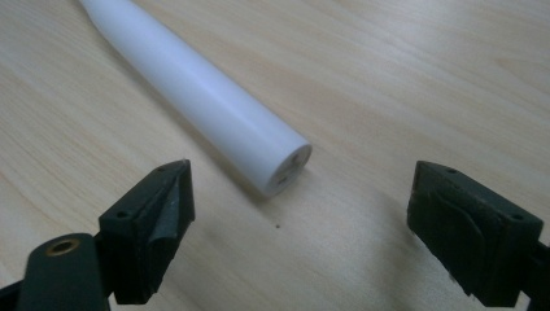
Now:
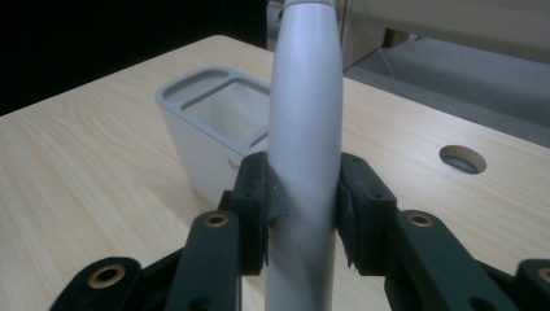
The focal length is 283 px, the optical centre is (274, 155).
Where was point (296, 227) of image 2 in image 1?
moved
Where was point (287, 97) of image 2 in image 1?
moved
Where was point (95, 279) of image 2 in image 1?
on the gripper
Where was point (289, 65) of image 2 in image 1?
moved
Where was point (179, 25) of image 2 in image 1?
out of view
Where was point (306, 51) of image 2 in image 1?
moved
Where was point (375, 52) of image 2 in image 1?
out of view
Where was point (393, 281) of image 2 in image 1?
on the gripper
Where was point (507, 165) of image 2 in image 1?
out of view
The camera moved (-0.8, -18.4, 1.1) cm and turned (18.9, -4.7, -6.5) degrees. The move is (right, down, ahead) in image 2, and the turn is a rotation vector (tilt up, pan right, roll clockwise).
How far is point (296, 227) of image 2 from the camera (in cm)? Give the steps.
Match in image 1: it moved, so can't triangulate
Depth ≈ 8.8 cm
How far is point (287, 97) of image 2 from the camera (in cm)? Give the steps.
Match in image 1: it moved, so can't triangulate
Depth ≈ 8.7 cm
